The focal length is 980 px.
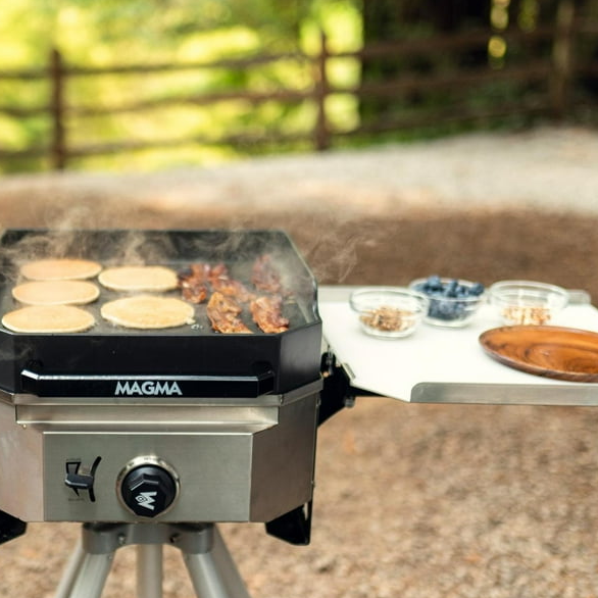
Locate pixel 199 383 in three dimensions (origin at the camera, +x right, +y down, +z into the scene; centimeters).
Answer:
(-16, 13, 156)

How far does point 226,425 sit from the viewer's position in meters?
1.59

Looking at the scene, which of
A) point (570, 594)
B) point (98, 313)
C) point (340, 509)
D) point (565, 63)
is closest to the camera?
point (98, 313)

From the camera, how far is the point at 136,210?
8.00m

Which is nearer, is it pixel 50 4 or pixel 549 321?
pixel 549 321

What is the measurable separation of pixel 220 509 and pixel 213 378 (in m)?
0.23

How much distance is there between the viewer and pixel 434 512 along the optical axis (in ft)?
11.7

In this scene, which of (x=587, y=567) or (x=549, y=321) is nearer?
(x=549, y=321)

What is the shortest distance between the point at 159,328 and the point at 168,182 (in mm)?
7592

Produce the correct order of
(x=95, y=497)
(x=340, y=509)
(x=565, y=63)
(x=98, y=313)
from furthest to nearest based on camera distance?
(x=565, y=63)
(x=340, y=509)
(x=98, y=313)
(x=95, y=497)

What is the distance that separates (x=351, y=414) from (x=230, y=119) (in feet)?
49.9

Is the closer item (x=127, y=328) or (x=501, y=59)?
(x=127, y=328)

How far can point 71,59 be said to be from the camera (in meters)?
19.6

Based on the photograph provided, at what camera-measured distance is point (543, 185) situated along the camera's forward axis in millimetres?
8827

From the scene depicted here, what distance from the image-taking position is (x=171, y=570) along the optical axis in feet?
10.4

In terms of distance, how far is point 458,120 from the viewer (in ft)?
38.5

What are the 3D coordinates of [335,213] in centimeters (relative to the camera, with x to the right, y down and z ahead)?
(29, -67, 776)

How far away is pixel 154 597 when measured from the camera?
1.96 meters

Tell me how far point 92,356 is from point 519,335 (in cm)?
89

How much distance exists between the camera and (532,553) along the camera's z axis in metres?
3.26

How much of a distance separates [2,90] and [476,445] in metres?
17.7

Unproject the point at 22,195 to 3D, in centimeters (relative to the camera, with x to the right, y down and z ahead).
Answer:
(-237, -89, 848)

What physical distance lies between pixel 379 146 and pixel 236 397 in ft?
32.6
